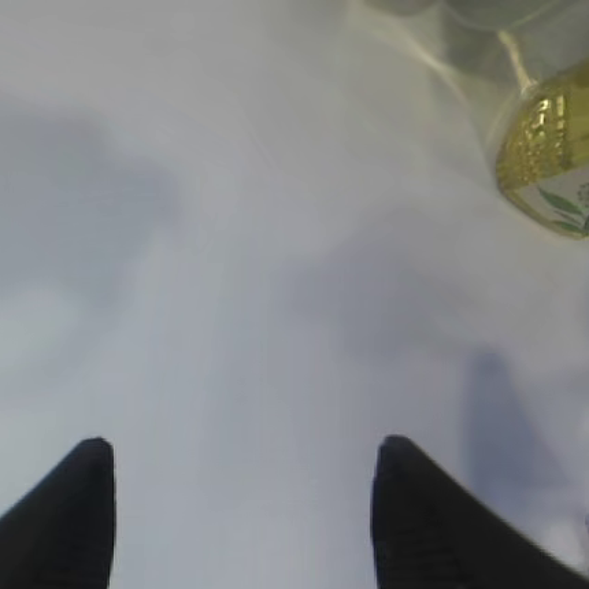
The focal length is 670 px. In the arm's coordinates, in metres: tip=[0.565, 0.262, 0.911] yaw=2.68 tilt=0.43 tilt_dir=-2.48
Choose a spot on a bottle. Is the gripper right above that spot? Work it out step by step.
Bottle: pixel (563, 81)
Going straight down, the gripper lands at: (170, 394)
Gap right in the image ≈ 0.149 m
Gap up in the image ≈ 0.121 m
Image right, in the arm's axes = (cos(yaw), sin(yaw)) = (cos(2.68), sin(2.68)) = (-0.895, 0.445)
Image up, in the arm's axes = (-sin(yaw), cos(yaw)) = (-0.445, -0.895)
Move = gap right × image right + gap up × image up = 0.149 × (-0.895, 0.445) + 0.121 × (-0.445, -0.895) = (-0.187, -0.042) m
Goal = tip + move = (0.565, 0.262) + (-0.187, -0.042) = (0.378, 0.220) m
Distance to move = √((-0.187)² + (-0.042)²) = 0.192 m
Lined up (within 0.02 m)? 0.192 ≥ 0.02, so no
